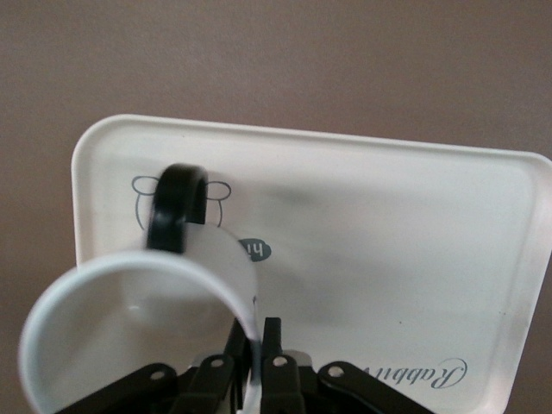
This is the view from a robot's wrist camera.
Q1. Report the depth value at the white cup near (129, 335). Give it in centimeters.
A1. 18.8 cm

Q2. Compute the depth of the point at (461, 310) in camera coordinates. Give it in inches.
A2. 9.5 in

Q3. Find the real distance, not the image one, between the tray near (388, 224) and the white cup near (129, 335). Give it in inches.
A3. 6.8 in

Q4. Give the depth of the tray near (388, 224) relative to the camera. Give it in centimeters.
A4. 22.2 cm

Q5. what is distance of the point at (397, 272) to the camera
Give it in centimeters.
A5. 23.0 cm

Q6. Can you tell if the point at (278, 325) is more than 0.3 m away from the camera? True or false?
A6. false

